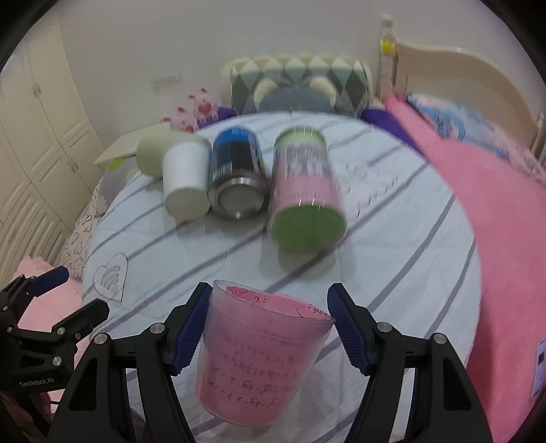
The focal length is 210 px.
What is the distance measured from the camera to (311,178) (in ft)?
0.533

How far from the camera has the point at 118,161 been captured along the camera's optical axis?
0.992 m

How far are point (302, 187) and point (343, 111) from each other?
847mm

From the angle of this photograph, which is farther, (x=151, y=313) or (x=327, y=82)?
(x=327, y=82)

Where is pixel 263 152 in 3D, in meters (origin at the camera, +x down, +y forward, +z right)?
(-0.125, 0.308, -0.009)

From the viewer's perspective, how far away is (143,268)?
19.8 cm

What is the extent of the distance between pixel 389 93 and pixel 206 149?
1131mm

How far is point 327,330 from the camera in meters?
0.086

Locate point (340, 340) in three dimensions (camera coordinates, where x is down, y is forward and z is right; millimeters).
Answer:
(82, 140, 54)

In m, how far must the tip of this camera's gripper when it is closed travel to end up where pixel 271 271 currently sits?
0.057

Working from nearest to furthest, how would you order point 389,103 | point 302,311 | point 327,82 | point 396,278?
point 302,311 < point 396,278 < point 327,82 < point 389,103

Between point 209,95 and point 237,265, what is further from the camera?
point 209,95

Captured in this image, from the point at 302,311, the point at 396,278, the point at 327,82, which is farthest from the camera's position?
the point at 327,82

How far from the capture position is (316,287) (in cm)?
17.1

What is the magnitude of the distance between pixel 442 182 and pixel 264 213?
271mm

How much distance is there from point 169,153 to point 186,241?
11.7 cm

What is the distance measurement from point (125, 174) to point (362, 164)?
112.0 cm

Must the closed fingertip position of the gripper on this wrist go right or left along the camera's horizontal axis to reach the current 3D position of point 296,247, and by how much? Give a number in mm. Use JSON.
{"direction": "right", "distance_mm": 23}

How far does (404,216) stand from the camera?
0.202 metres

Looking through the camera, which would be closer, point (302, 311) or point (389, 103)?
point (302, 311)

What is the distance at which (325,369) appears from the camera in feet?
0.421

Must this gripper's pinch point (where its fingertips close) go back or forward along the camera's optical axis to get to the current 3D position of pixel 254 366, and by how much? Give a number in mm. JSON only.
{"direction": "back", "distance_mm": 57}

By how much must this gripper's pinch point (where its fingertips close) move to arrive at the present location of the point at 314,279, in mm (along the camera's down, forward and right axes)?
(3, 47, 38)

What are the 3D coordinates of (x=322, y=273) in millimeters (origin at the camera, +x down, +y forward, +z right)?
(35, 178, 47)

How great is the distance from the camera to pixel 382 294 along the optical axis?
156mm

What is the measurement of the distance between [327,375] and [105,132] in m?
2.111

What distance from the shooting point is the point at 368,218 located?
8.14 inches
